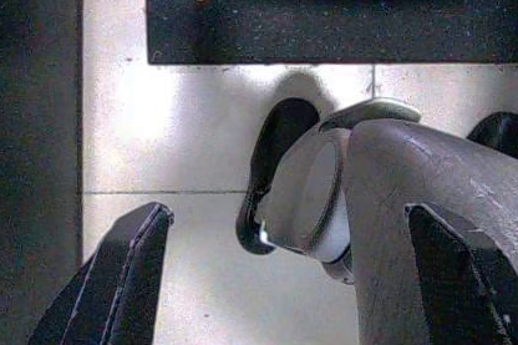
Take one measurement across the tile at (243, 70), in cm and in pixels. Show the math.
Real size ≈ 34.4 cm
Opposite edges: (84, 70), (371, 70)
Apparent size = 371 - 84 = 287 px
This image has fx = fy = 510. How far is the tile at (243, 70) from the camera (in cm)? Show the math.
Distance = focal length × real size / apparent size = 510 × 34.4 / 287 = 61.1 cm
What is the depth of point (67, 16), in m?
0.545
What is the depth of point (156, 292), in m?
0.103
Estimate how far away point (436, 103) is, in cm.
61.4
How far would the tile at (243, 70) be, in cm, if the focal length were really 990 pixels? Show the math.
Distance = focal length × real size / apparent size = 990 × 34.4 / 287 = 118.7 cm
